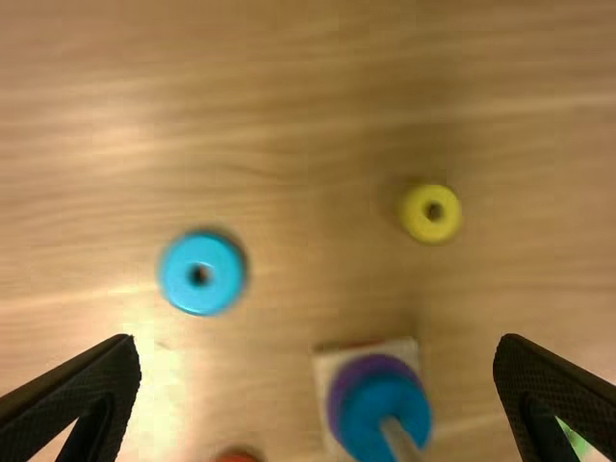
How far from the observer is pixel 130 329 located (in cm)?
28.8

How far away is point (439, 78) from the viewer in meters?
0.32

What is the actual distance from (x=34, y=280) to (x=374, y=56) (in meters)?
0.32

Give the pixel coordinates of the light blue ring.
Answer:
(178, 265)

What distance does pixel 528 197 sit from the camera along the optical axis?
0.34 meters

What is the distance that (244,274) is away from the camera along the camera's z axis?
30.0 cm

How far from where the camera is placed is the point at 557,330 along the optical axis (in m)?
0.34

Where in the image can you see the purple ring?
(358, 368)

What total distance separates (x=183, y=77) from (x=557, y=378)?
1.001 feet

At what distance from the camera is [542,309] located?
338mm

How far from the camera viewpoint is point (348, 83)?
312 mm

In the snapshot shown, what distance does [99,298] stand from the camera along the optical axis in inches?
11.20

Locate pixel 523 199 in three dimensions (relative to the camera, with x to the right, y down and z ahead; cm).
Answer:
(19.0, -2.6, 33.5)

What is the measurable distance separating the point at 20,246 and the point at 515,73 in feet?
1.41

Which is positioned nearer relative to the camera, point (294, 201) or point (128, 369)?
point (128, 369)

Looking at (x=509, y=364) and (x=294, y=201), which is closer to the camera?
(x=509, y=364)

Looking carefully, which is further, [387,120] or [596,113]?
[596,113]

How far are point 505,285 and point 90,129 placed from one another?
0.37 m

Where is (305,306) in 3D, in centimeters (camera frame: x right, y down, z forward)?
(-0.4, 6.3, 30.7)
